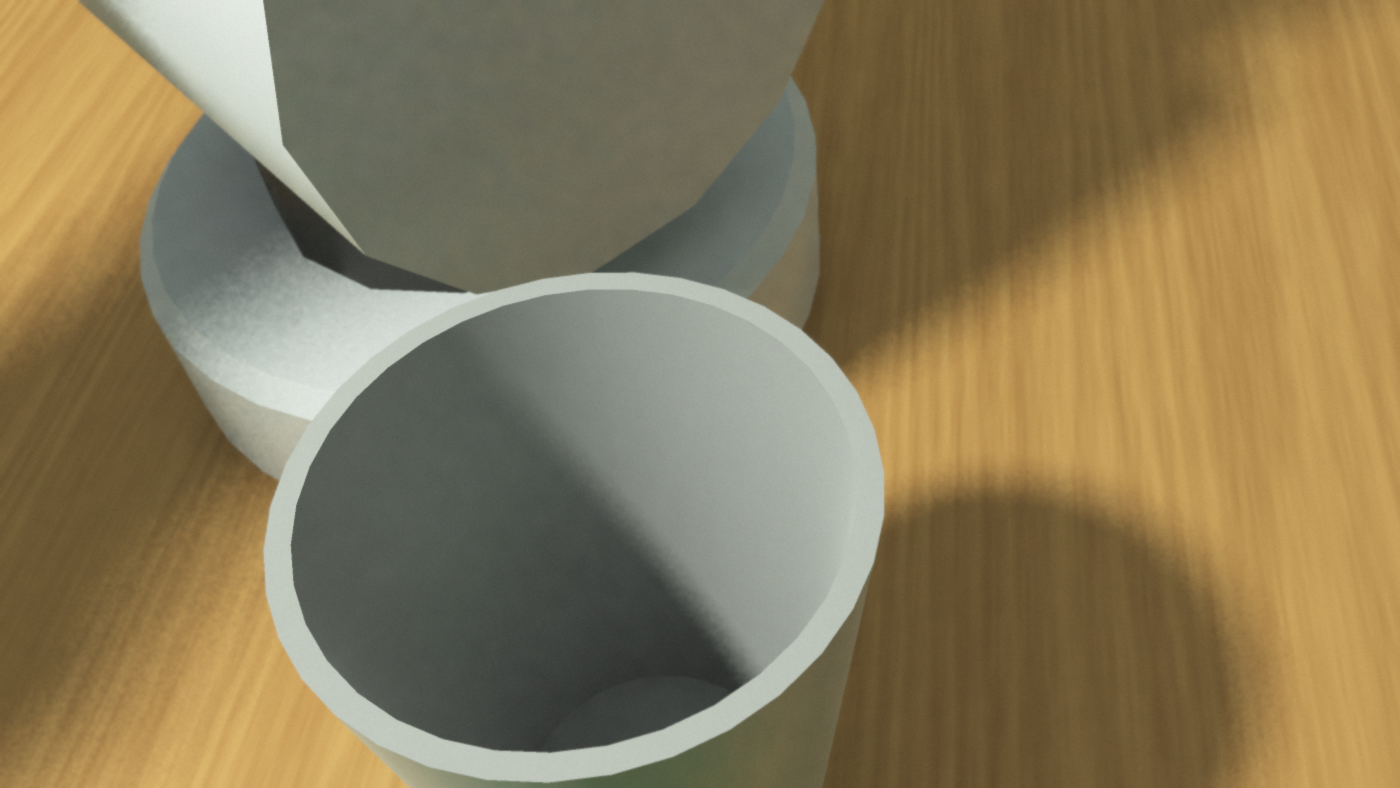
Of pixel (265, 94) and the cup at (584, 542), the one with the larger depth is the cup at (584, 542).
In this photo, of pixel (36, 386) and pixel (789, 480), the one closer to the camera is pixel (789, 480).
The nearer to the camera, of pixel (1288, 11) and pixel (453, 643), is pixel (453, 643).
